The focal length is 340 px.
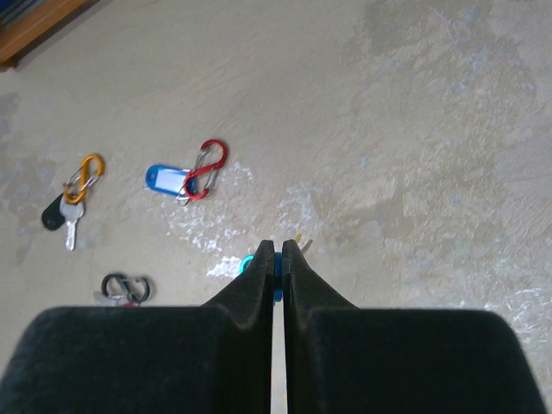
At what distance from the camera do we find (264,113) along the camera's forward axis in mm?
257

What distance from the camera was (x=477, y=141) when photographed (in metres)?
0.21

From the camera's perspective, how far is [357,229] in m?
0.24

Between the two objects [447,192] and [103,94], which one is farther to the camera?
[103,94]

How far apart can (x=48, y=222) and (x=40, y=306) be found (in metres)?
0.09

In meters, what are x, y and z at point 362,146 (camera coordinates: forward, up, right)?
(0.236, 0.046, 0.056)

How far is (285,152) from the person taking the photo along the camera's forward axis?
25.4 centimetres

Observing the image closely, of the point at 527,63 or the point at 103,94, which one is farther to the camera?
the point at 103,94

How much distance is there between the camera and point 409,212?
22.9cm

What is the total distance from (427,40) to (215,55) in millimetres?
156

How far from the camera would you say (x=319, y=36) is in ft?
0.79

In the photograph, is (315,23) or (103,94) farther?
(103,94)

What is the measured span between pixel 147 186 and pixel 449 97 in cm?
24.4

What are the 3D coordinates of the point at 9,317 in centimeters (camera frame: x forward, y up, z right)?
(35.3, -11.2, -28.7)

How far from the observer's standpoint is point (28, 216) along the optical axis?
0.34m

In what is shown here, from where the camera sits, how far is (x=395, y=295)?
0.23m

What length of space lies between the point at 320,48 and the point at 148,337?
0.25 metres
